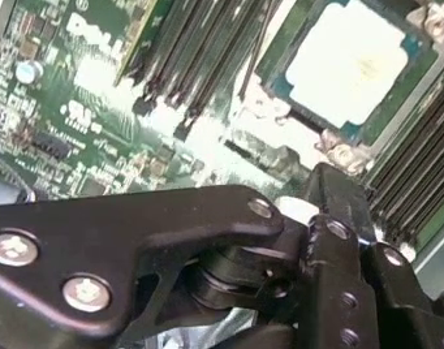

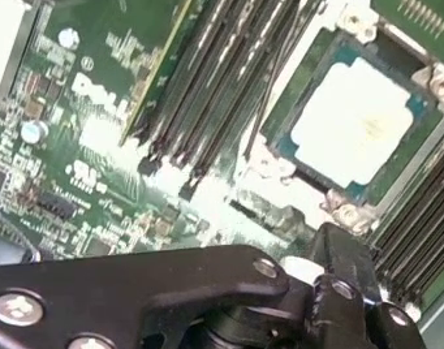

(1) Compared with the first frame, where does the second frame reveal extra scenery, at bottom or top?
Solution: Top.
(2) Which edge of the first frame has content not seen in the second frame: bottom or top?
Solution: Bottom.
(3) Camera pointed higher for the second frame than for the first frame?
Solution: Yes.
